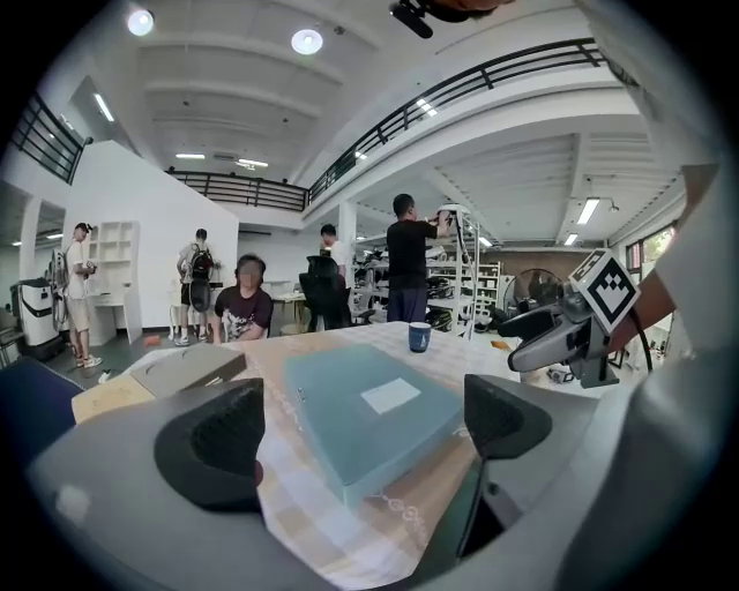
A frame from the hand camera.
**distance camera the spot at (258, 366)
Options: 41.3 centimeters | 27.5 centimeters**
41.3 centimeters

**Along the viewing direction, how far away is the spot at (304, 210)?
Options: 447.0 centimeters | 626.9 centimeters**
447.0 centimeters

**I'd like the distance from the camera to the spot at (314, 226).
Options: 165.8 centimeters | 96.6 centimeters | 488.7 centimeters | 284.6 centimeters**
488.7 centimeters

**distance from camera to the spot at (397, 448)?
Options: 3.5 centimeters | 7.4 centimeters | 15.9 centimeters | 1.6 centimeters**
15.9 centimeters

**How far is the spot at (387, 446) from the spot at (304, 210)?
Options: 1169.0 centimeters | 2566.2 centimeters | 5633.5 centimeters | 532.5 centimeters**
532.5 centimeters

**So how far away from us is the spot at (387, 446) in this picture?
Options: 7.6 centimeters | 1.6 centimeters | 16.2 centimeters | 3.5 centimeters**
16.2 centimeters

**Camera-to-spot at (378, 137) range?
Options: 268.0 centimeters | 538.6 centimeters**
268.0 centimeters

